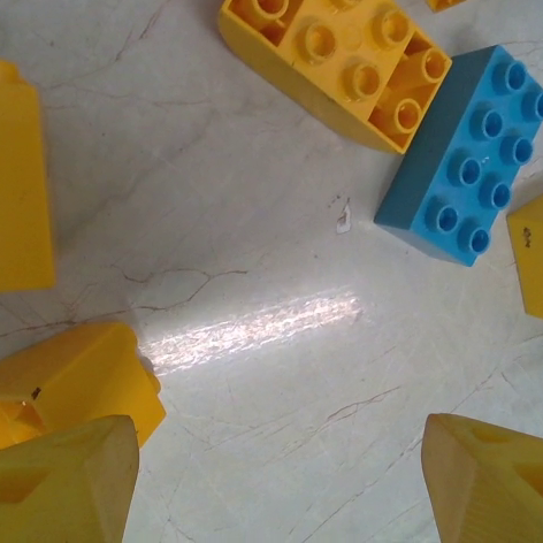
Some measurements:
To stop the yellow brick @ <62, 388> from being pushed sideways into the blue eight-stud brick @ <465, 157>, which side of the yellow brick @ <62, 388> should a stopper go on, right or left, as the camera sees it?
right
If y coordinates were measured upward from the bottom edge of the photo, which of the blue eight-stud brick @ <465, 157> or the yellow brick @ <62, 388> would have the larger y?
the blue eight-stud brick
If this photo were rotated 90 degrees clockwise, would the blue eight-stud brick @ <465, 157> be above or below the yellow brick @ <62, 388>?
below
